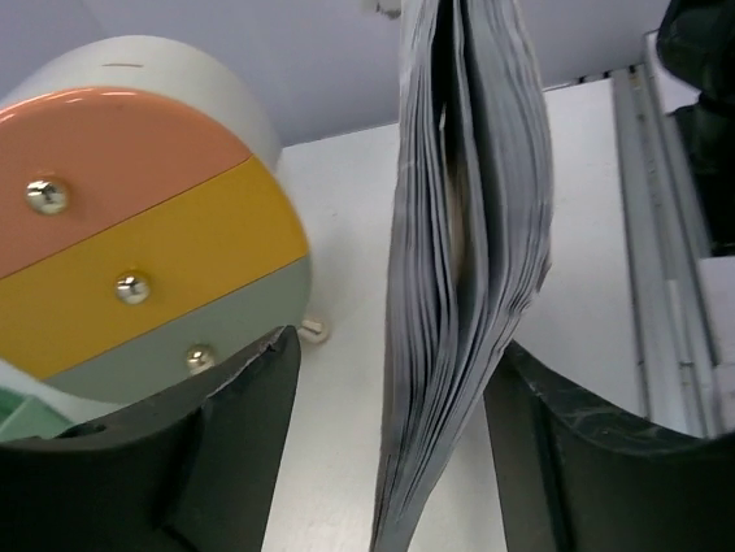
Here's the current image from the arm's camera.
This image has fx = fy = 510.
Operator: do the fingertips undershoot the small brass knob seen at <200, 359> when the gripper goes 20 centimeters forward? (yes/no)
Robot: no
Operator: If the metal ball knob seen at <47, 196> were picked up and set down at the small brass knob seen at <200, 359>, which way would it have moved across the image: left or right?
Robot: right
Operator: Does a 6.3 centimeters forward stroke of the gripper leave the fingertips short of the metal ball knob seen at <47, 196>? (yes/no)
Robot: yes
